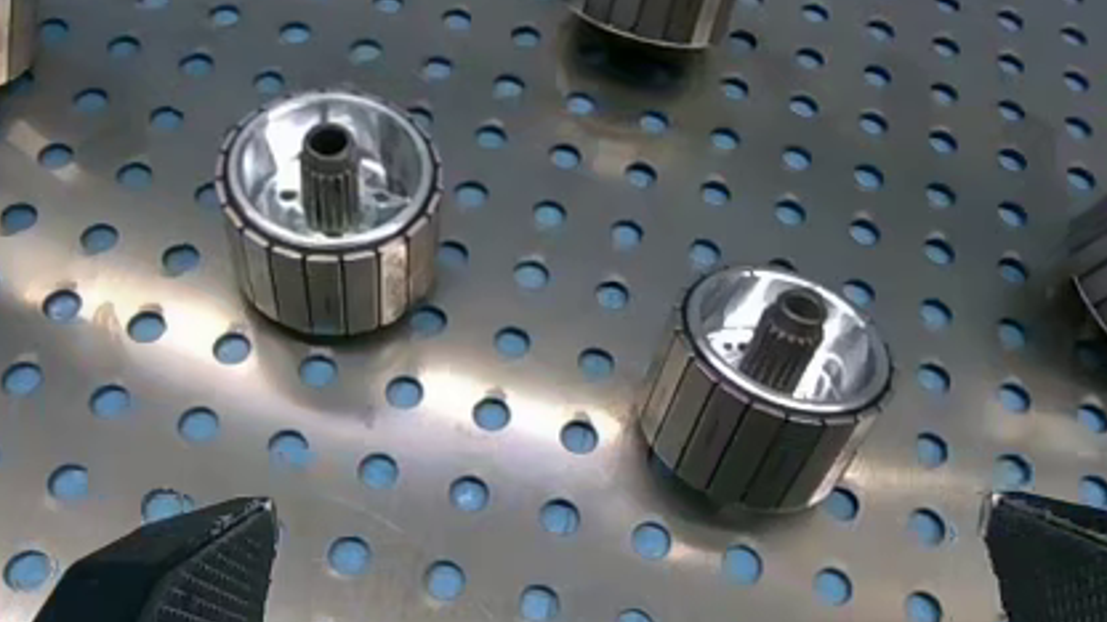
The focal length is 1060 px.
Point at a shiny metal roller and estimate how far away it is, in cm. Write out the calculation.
Position in the image: (770, 384)
Opposite edges: (708, 497), (814, 286)
Apparent span = √((814 − 708)² + (497 − 286)²) = 236 px
True span ≈ 3.8 cm
Distance = focal length × true span / apparent span = 1060 × 3.8 / 236 = 17.1 cm
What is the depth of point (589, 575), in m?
0.171
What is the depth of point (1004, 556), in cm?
9.9
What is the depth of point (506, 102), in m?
0.225
